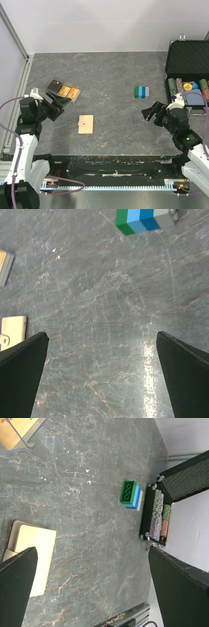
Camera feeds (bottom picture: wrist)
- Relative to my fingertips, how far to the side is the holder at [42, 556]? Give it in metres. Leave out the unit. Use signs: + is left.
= +0.080
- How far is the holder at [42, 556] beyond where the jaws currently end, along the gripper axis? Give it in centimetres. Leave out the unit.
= 7.4
